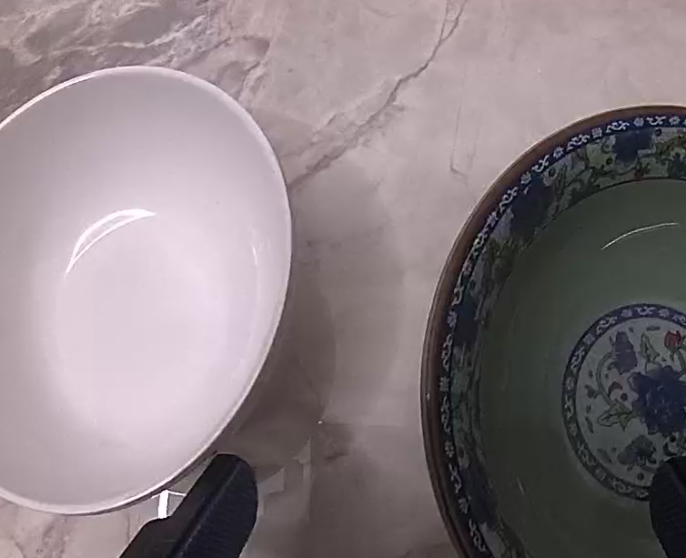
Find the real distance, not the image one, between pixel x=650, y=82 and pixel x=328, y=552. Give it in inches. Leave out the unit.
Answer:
7.6
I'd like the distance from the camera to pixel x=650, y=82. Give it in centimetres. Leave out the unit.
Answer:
17.7
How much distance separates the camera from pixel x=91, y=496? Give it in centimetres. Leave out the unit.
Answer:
11.4
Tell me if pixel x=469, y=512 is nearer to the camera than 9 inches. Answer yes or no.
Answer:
yes
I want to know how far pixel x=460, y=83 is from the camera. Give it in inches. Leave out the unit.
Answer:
7.1
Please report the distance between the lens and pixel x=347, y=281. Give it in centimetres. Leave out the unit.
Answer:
15.9
